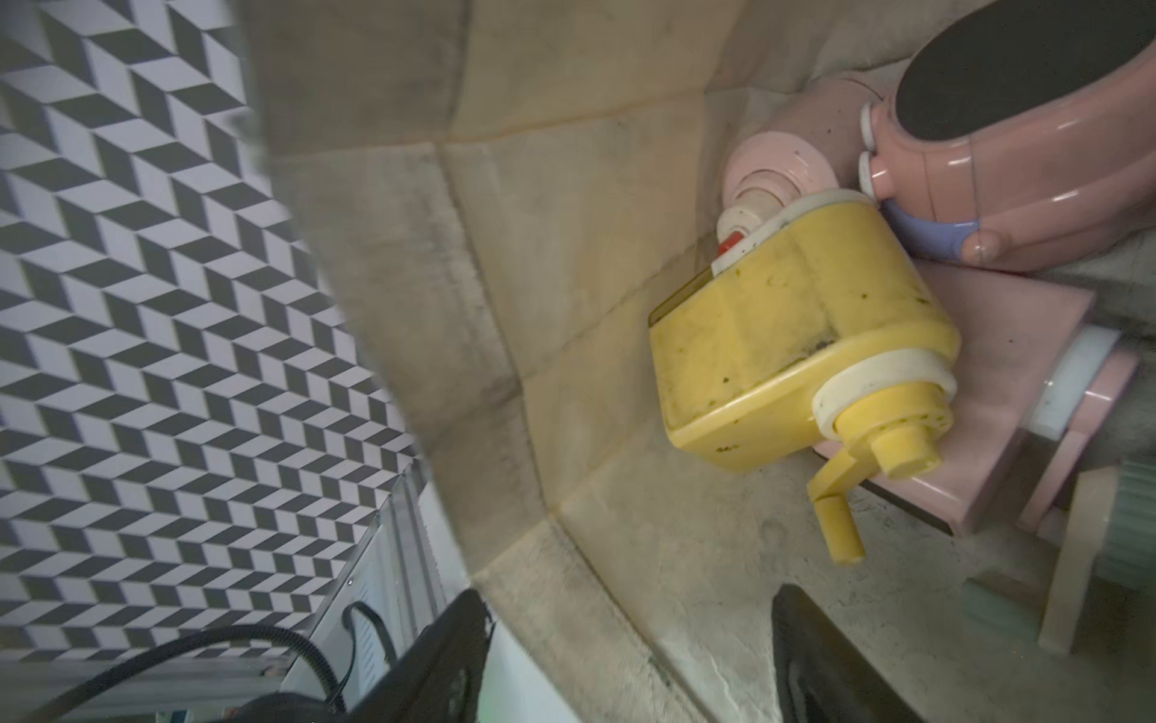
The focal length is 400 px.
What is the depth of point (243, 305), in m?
0.372
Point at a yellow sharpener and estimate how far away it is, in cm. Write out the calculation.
Location: (804, 344)
Opposite edges: (727, 265), (895, 478)
Apparent span = sqrt((895 - 727)^2 + (478 - 265)^2) = 271 px
Actual span ≈ 8.1 cm
Depth = focal length * actual span / apparent span = 400 * 8.1 / 271 = 12.0 cm
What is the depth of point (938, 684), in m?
0.135
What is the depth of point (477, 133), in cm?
9.1
